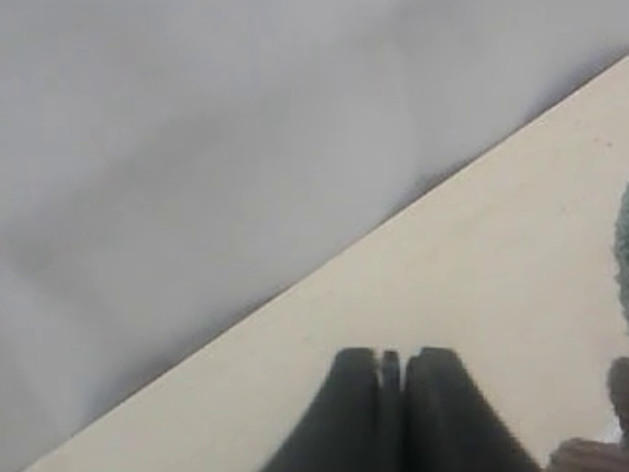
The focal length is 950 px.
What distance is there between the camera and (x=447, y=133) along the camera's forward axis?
59.8 cm

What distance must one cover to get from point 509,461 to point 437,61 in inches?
19.83

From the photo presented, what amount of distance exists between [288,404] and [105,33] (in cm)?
20.2

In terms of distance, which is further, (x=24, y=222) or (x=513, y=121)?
(x=513, y=121)

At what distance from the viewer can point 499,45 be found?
0.594 meters

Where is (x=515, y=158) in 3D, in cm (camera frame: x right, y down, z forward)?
(12.9, -5.0, 60.2)

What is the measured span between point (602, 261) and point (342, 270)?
0.504 feet

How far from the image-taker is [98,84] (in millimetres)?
464

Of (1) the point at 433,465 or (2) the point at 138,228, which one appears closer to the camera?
(1) the point at 433,465

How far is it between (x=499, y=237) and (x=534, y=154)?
82mm

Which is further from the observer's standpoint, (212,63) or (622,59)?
(622,59)

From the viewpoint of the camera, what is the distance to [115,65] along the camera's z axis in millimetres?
465

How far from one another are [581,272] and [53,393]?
0.282 metres

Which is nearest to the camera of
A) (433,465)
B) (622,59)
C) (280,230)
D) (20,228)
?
(433,465)

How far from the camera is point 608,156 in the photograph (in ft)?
1.877

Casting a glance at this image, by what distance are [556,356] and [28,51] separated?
28.2 cm

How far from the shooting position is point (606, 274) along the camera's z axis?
0.491 meters

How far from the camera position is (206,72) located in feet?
1.614

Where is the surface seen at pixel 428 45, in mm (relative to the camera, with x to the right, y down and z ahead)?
(67, -114, 562)

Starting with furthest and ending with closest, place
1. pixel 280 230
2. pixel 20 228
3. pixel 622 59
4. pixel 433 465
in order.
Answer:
pixel 622 59
pixel 280 230
pixel 20 228
pixel 433 465

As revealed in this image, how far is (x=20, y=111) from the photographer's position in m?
0.449

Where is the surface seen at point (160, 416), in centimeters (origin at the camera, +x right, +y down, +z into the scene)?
(-8.0, 9.5, 52.0)

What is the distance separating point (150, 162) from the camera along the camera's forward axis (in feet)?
1.620
